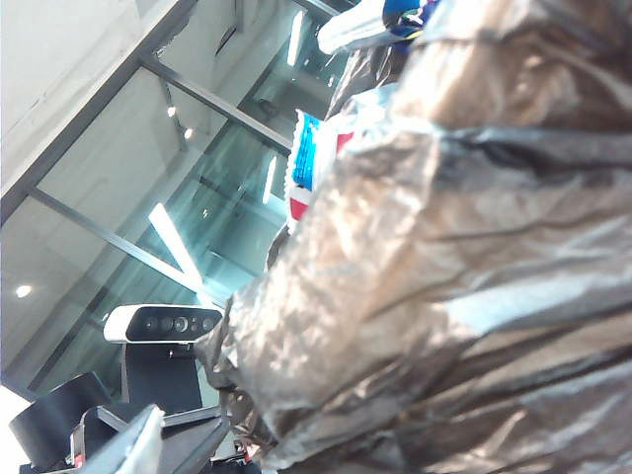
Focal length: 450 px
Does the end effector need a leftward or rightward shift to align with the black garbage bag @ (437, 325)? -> right
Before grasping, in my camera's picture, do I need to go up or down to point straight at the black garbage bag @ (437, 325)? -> up
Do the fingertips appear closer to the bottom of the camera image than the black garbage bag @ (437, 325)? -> yes
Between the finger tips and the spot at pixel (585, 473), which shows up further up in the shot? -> the finger tips
